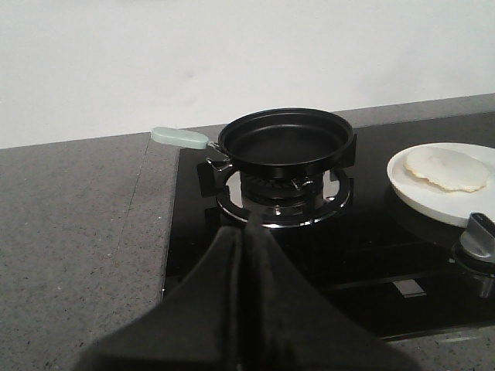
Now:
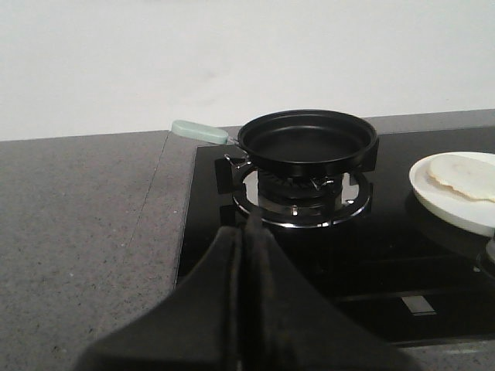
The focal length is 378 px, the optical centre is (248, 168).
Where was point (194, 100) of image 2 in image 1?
[174, 101]
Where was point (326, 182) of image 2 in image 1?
[306, 183]
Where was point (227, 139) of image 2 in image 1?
[208, 144]
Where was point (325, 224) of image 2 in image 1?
[307, 223]
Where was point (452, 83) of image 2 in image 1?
[427, 72]
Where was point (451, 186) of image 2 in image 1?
[427, 179]
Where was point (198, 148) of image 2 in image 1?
[181, 150]
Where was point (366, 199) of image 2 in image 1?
[346, 195]
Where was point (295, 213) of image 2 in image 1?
[277, 213]
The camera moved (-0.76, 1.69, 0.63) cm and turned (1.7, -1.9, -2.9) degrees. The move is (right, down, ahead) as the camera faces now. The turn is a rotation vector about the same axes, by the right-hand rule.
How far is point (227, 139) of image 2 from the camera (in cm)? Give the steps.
Same point in image 1: (208, 144)
Lens distortion: small
With the camera's turn undone = (208, 144) rotated by (-1.7, 1.9, 2.9) degrees = (222, 154)
Shift in y = 154 − 139 = 15 px
Pixels from centre = 154 − 168 = -14 px
Depth = (focal length × move down − pixels from centre × move ahead) ÷ shift = (378 × 1.69 − (-14) × 0.63) ÷ 15 = (638.82 − (-8.82)) ÷ 15 = 647.64 ÷ 15 = 43.2 cm
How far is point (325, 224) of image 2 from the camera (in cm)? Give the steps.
Same point in image 1: (307, 223)
Lens distortion: small
With the camera's turn undone = (307, 223) rotated by (-1.7, 1.9, 2.9) degrees = (317, 238)
Shift in y = 238 − 224 = 14 px
Pixels from centre = 238 − 168 = 70 px
Depth = (focal length × move down − pixels from centre × move ahead) ÷ shift = (378 × 1.69 − 70 × 0.63) ÷ 14 = (638.82 − 44.1) ÷ 14 = 594.72 ÷ 14 = 42.5 cm
